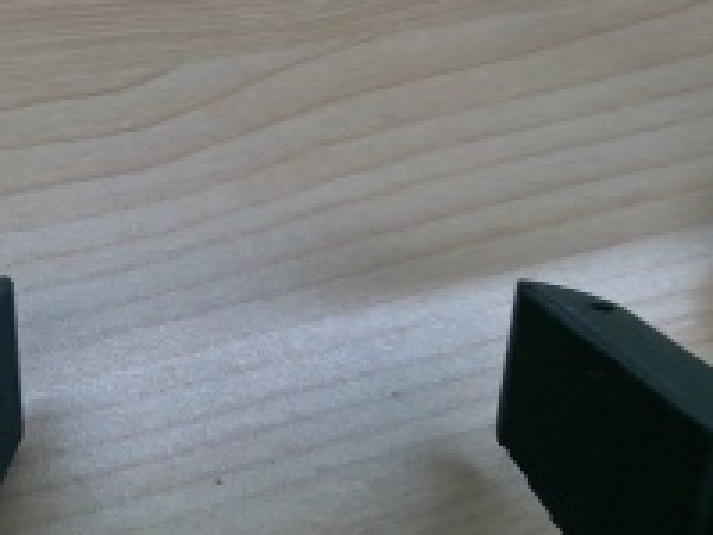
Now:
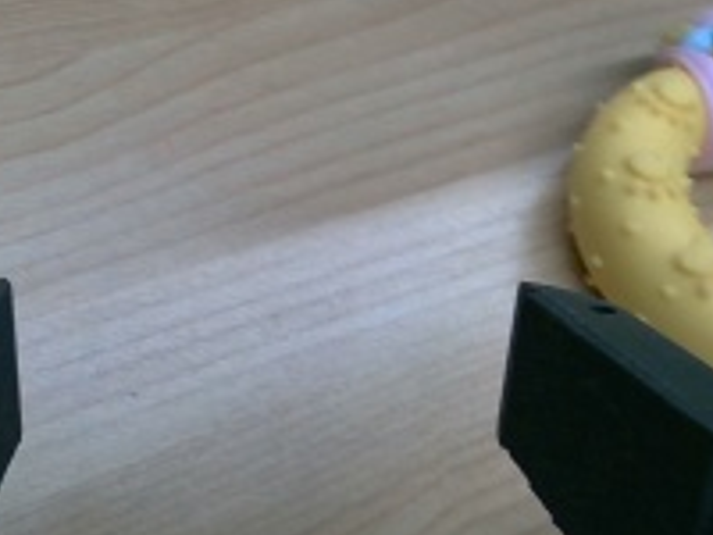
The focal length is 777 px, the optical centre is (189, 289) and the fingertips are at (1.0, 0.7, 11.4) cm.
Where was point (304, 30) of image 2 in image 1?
[432, 57]
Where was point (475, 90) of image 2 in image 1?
[635, 140]
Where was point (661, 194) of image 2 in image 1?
out of view
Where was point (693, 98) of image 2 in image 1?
out of view
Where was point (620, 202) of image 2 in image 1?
out of view
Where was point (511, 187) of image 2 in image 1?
[681, 258]
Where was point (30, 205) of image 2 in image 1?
[104, 236]
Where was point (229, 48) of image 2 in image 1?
[344, 71]
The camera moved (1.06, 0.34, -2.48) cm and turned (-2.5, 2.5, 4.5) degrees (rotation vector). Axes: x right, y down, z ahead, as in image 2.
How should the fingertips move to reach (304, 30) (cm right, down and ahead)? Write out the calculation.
Same point in image 1: (432, 57)
Lens distortion: small
Without the rotation = (432, 57) rotated by (2.5, -2.5, -4.5) degrees = (378, 5)
Parallax in x = 378 - 304 = 74 px
Pixels from centre = 378 - 189 = 189 px
Depth = (focal length · move right - pixels from centre · move ahead) / parallax = (777 · 1.06 - 189 · (-2.48)) / 74 = (823.62 - (-468.72)) / 74 = 1292.34 / 74 = 17.5 cm
Right of the camera = (x - centre x) · depth / focal length = (304 - 189) · 17.5 / 777 = 2.6 cm
Down from the camera = (y - centre y) · depth / focal length = (30 - 289) · 17.5 / 777 = -5.8 cm
Offset = (right, down, depth) - fingertips = (2.6, -5.8, 17.5) - (1.0, 0.7, 11.4) = (1.6, -6.5, 6.1) cm
Would closing now pinch that exact spot? no
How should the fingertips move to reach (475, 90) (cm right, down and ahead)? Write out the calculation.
Same point in image 1: (635, 140)
Lens distortion: small
Without the rotation = (635, 140) rotated by (2.5, -2.5, -4.5) degrees = (581, 76)
Parallax in x = 581 - 475 = 106 px
Pixels from centre = 581 - 189 = 392 px
Depth = (focal length · move right - pixels from centre · move ahead) / parallax = (777 · 1.06 - 392 · (-2.48)) / 106 = (823.62 - (-972.16)) / 106 = 1795.78 / 106 = 16.9 cm
Right of the camera = (x - centre x) · depth / focal length = (475 - 189) · 16.9 / 777 = 6.2 cm
Down from the camera = (y - centre y) · depth / focal length = (90 - 289) · 16.9 / 777 = -4.3 cm
Offset = (right, down, depth) - fingertips = (6.2, -4.3, 16.9) - (1.0, 0.7, 11.4) = (5.2, -5.0, 5.5) cm
Would closing now pinch that exact spot? no
